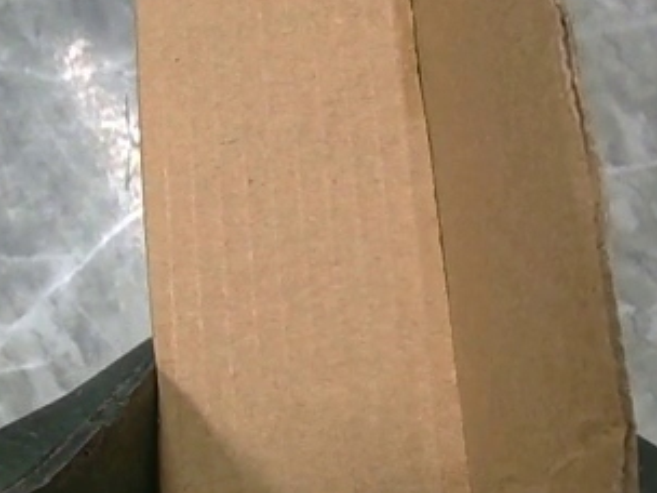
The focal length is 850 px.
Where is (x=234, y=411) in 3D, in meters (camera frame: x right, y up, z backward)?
(-0.013, -0.023, -0.117)

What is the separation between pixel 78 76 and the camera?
260 mm

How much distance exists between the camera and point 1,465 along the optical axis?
8.7 centimetres

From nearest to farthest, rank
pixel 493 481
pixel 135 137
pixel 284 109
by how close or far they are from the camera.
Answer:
pixel 493 481, pixel 284 109, pixel 135 137

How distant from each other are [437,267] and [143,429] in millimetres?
45

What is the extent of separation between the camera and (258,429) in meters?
0.12

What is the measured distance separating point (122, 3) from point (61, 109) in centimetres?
3.7

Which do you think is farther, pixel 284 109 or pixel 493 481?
pixel 284 109

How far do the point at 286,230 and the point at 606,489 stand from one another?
6.1cm

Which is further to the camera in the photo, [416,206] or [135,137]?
[135,137]

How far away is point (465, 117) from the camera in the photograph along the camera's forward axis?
10.6 centimetres

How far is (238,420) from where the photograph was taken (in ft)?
0.38

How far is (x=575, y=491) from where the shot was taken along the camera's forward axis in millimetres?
81

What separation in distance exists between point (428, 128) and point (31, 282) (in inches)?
6.80

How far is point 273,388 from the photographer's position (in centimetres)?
11.7

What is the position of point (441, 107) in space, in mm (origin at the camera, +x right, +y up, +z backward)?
(15, 19, -114)

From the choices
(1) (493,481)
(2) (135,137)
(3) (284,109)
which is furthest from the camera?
(2) (135,137)

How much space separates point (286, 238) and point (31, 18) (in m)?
0.18

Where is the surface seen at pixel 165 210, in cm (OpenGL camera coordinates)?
(-2.3, 0.5, -12.4)

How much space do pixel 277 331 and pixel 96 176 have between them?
155 millimetres

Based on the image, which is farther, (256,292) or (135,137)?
(135,137)

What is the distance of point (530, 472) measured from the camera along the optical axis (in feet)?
0.30

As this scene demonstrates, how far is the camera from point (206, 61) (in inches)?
5.04
